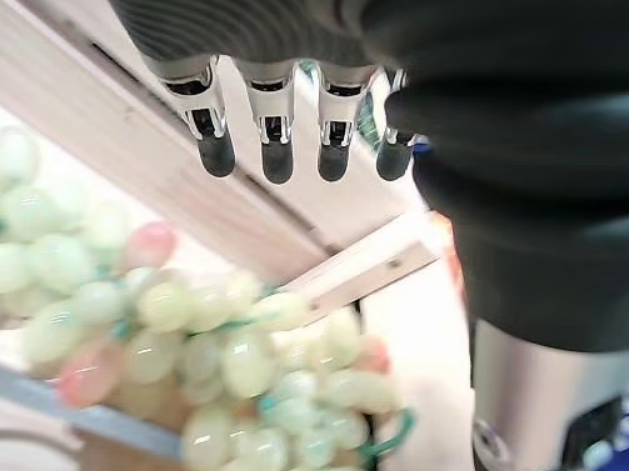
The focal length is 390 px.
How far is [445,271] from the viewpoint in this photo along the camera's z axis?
0.851ft

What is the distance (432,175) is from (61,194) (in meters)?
0.204

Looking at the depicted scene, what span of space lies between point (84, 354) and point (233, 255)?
149 millimetres

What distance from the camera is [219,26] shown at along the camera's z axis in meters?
0.081

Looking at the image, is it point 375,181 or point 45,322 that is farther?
point 375,181

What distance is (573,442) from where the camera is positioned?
0.070 meters

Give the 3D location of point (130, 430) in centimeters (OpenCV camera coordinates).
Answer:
(-8.4, 9.0, 17.3)

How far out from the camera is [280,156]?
0.538ft

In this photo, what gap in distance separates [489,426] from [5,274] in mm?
191

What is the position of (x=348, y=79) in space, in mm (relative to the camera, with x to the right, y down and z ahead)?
(10, -48, 123)

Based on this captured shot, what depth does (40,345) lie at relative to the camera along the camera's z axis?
0.162m

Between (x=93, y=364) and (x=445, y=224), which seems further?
(x=445, y=224)

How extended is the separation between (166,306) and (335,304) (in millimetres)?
145

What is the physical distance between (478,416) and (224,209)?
0.780 ft

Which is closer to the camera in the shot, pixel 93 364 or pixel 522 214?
pixel 522 214

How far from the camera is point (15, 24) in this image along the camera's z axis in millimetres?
217

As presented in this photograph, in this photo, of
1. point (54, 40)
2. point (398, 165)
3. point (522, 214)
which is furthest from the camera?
point (54, 40)

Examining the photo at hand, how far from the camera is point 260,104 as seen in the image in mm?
143

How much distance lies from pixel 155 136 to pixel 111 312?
128 mm

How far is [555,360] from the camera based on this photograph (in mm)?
64

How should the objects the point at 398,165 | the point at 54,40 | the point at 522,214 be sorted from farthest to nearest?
1. the point at 54,40
2. the point at 398,165
3. the point at 522,214

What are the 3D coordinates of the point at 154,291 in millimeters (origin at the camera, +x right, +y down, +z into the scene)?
(-74, 26, 179)

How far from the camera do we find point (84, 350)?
0.168m
